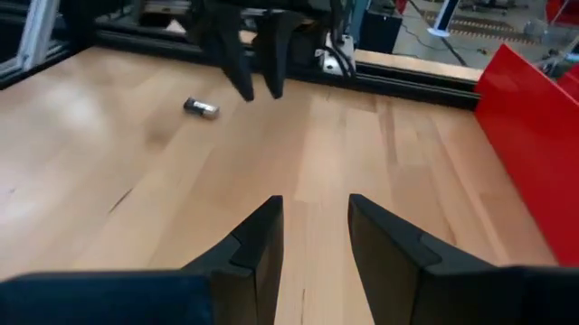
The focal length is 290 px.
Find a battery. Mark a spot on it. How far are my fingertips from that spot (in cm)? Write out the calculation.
Where the fingertips would meet: pixel (317, 212), depth ≈ 10.9 cm
Battery: pixel (195, 107), depth ≈ 35.4 cm
Forward = object depth - fingertip depth = 35.4 - 10.9 = 24.5 cm
Right of the fingertips ≈ -12.3 cm
Down from the fingertips ≈ -8.5 cm
Straight-line distance = sqrt(forward^2 + right^2 + down^2) = sqrt(24.5^2 + (-12.3)^2 + (-8.5)^2) = 28.7 cm
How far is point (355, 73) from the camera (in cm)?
44.7
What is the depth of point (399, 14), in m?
2.007
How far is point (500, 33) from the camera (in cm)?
347.9
